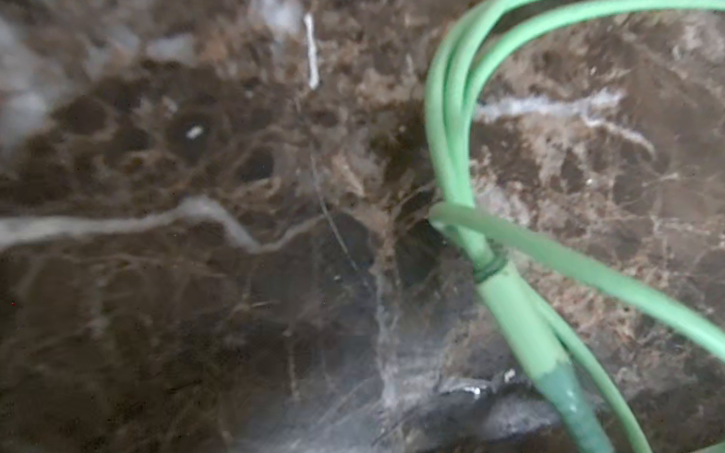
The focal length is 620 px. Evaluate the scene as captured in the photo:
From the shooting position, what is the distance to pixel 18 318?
106 mm

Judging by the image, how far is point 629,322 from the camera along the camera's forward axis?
0.505 feet

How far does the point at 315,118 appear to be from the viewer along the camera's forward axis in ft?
0.39

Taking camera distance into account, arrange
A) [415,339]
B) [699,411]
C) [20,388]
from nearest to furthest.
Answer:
[20,388], [415,339], [699,411]

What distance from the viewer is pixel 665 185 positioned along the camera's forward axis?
0.507ft

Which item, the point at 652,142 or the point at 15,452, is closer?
the point at 15,452

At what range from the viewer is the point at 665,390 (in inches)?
6.35

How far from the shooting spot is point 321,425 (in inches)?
4.94

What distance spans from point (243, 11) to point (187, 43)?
0.01 metres

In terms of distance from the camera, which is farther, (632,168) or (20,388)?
(632,168)

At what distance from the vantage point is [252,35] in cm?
11.4

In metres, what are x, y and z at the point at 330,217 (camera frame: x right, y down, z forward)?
(-0.005, -0.002, 0.122)

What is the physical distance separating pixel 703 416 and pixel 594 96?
3.73 inches

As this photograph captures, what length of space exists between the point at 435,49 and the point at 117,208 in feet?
0.21

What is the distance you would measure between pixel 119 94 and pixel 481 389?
0.300 feet

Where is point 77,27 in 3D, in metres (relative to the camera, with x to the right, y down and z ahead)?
(-0.044, -0.030, 0.104)

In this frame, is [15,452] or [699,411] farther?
[699,411]

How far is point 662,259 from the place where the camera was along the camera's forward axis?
15.6 centimetres

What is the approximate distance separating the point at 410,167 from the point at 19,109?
0.218 ft

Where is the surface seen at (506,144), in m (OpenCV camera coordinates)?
(0.033, -0.017, 0.135)

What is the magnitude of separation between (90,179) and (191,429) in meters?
0.04

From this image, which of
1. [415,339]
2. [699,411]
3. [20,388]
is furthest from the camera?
[699,411]

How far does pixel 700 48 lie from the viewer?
0.15 m
